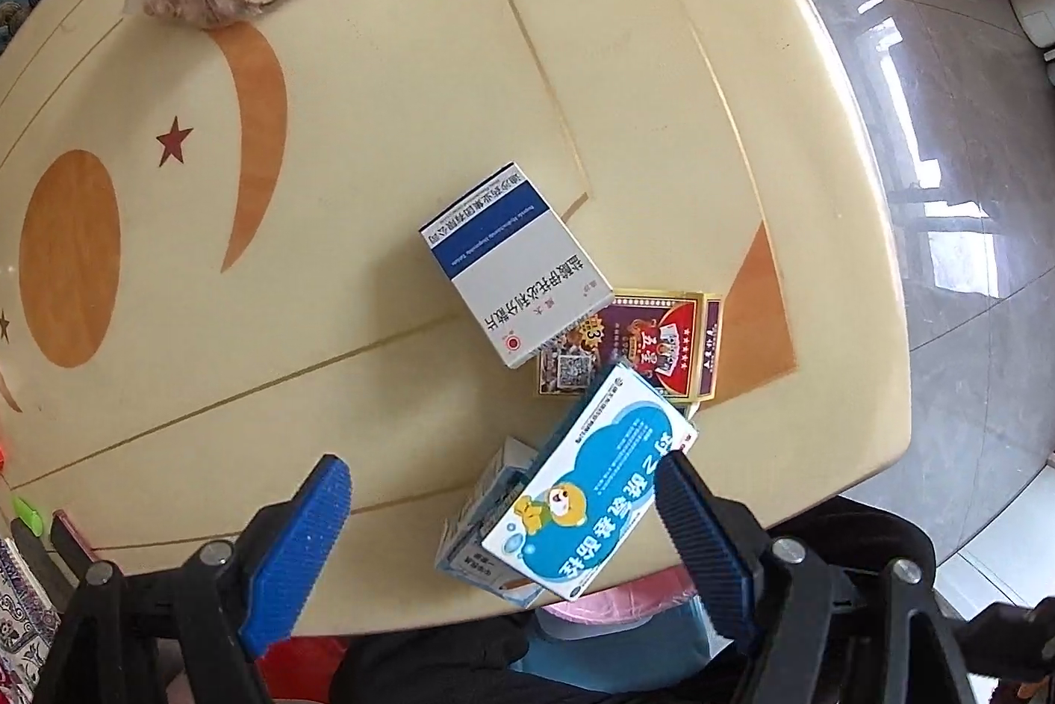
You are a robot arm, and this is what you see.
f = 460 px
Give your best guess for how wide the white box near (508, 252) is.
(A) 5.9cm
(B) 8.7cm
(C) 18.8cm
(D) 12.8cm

(A) 5.9cm

